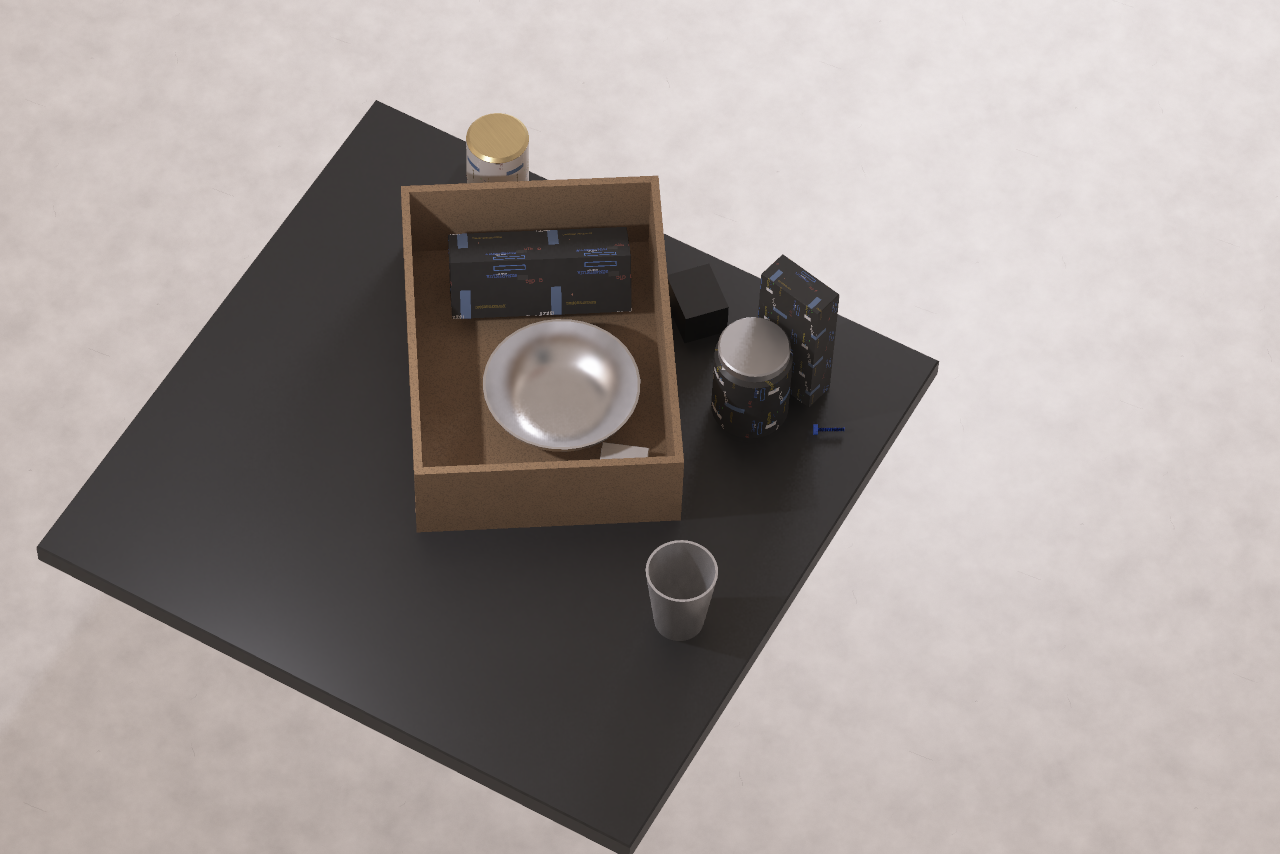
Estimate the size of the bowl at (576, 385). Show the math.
True size: about 17.9 cm
Endpoints: (483, 385), (639, 385)
Apparent size = 639 - 483 = 156 px
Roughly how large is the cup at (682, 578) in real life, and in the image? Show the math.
True size: about 11.4 cm
Endpoints: (682, 540), (682, 640)
Apparent size = 640 - 540 = 100 px
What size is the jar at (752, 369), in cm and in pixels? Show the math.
True size: about 14.5 cm
Endpoints: (748, 437), (756, 317)
Apparent size = sqrt((756 - 748)^2 + (437 - 317)^2) = 120 px
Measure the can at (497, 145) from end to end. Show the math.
True size: about 8.2 cm
Endpoints: (497, 113), (497, 181)
Apparent size = 181 - 113 = 68 px
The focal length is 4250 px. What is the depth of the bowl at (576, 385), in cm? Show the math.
Depth = focal length * true size / apparent size = 4250 * 17.9 / 156 = 487.7 cm
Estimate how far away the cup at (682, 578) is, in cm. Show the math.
Depth = focal length * true size / apparent size = 4250 * 11.4 / 100 = 484.5 cm
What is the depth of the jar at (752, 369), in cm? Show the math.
Depth = focal length * true size / apparent size = 4250 * 14.5 / 120 = 513.5 cm
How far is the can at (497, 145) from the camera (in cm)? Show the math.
Depth = focal length * true size / apparent size = 4250 * 8.2 / 68 = 512.5 cm
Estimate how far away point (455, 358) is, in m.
4.938
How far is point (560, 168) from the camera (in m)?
6.192
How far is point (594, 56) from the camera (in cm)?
630.9
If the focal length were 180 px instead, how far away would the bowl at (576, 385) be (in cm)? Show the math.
Depth = focal length * true size / apparent size = 180 * 17.9 / 156 = 20.7 cm
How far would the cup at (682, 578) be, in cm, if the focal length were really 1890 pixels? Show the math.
Depth = focal length * true size / apparent size = 1890 * 11.4 / 100 = 215.5 cm
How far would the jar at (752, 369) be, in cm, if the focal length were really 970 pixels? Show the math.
Depth = focal length * true size / apparent size = 970 * 14.5 / 120 = 117.2 cm
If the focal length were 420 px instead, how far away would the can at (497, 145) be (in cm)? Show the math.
Depth = focal length * true size / apparent size = 420 * 8.2 / 68 = 50.6 cm
